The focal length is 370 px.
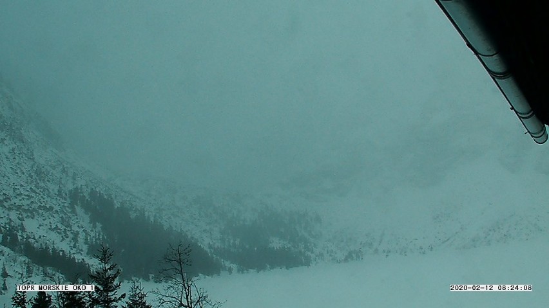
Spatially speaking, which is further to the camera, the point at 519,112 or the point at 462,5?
the point at 519,112

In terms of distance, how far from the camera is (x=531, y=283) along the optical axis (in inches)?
2506

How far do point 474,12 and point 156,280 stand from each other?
19177 mm

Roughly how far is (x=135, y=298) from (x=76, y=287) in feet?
9.38

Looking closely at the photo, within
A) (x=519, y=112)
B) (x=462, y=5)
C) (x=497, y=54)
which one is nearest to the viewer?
(x=462, y=5)

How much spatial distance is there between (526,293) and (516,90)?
7088 cm

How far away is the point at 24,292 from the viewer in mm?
15758

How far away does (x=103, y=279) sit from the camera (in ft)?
54.4

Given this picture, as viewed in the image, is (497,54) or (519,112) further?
(519,112)

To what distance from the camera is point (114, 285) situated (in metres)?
16.8

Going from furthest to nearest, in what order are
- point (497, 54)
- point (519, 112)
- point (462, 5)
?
1. point (519, 112)
2. point (497, 54)
3. point (462, 5)

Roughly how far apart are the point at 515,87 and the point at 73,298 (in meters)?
17.3

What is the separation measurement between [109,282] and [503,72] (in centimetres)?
1763

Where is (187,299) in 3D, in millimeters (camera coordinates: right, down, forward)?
(-3862, 6490, 16562)

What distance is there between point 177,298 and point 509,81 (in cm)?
1649

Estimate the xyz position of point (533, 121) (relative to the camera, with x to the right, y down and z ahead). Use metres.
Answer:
(2.67, -0.34, 3.83)

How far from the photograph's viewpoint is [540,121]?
4.02 metres

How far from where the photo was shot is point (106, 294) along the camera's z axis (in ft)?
53.7

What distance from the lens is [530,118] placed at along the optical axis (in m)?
3.77

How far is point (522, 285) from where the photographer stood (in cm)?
5562

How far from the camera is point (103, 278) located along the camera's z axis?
16688 millimetres

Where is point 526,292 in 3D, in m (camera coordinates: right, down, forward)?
(40.20, 22.24, 59.38)
